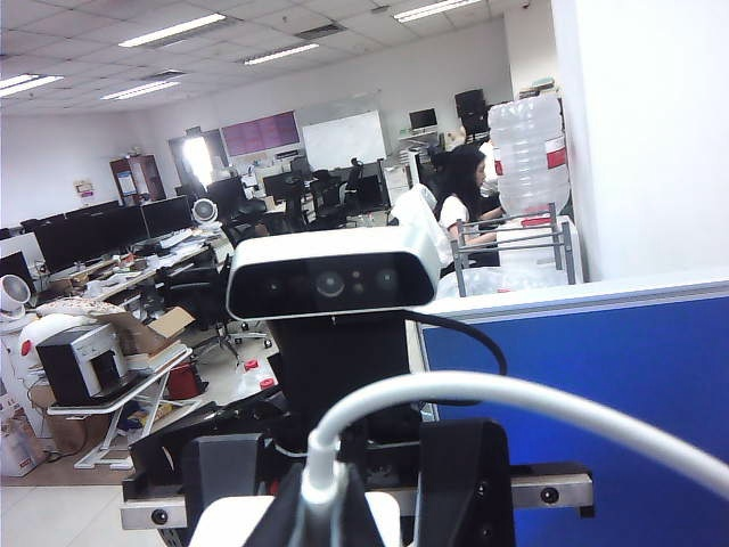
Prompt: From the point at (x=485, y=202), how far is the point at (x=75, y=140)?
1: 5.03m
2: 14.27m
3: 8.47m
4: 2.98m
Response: 1

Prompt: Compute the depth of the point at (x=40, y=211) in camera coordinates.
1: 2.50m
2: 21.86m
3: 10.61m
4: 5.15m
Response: 4

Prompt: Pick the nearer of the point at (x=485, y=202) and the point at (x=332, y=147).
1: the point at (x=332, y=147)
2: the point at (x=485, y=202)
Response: 2

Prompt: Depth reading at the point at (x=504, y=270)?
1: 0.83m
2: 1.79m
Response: 2

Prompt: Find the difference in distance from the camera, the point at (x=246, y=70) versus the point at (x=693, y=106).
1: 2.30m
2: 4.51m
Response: 2

